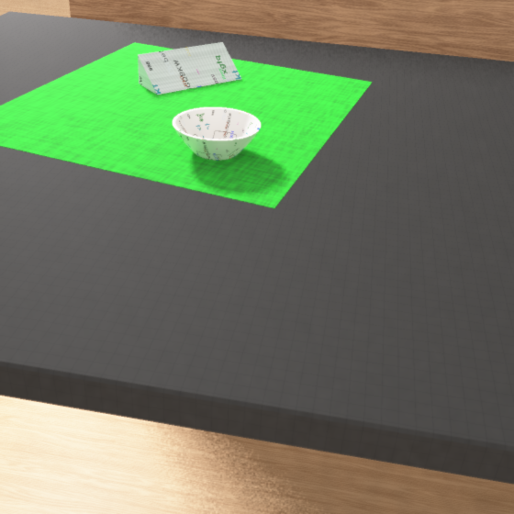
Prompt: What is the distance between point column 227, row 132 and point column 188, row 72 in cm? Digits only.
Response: 18.7

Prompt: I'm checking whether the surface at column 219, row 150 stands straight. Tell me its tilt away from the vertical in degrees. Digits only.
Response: 36

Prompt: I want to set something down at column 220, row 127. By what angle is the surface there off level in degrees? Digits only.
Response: 52

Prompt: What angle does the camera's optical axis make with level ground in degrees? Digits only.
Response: 33

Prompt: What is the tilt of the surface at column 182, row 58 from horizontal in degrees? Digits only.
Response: 38

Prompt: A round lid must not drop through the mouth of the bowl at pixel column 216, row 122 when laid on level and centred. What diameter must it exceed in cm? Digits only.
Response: 8.2

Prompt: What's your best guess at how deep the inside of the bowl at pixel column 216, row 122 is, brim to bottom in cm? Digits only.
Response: 2.8

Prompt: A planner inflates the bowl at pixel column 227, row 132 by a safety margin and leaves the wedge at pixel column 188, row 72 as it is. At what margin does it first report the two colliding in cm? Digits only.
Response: 13.5

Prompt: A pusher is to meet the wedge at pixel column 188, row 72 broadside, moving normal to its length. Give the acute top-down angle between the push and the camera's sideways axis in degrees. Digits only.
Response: 51

